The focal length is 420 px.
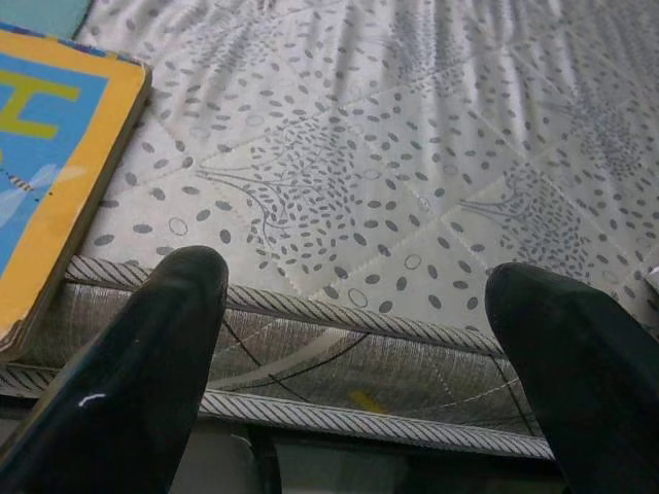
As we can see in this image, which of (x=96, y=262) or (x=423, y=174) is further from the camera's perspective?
(x=423, y=174)

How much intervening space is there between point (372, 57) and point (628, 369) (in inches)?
11.76

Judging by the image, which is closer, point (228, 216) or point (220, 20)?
point (228, 216)

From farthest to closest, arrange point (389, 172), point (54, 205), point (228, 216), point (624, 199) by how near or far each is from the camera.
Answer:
point (624, 199) > point (389, 172) > point (228, 216) > point (54, 205)

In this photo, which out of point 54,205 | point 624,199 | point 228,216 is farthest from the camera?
point 624,199

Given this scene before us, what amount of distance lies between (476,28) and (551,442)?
0.38 meters

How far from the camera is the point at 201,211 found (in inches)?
8.52

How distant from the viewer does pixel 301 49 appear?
0.30 m

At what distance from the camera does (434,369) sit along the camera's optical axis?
0.22 m

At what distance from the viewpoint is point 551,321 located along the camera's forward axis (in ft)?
0.25

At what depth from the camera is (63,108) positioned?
0.678 ft

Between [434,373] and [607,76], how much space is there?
1.144 feet

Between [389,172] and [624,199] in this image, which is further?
[624,199]

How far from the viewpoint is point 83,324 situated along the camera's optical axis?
0.19 m

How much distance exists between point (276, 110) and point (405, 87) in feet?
0.33

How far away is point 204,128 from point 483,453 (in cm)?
26.0

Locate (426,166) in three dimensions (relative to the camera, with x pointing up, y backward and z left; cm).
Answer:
(5.3, -27.3, -6.0)

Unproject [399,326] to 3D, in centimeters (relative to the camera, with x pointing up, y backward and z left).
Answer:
(-3.9, -21.5, -3.3)

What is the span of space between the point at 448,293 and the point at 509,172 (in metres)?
0.11

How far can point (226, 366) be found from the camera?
0.698 ft

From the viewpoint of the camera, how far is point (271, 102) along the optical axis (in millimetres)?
265

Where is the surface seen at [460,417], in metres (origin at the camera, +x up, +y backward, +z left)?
(-0.098, -0.245, -0.074)

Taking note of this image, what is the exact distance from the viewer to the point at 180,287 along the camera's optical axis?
78 mm
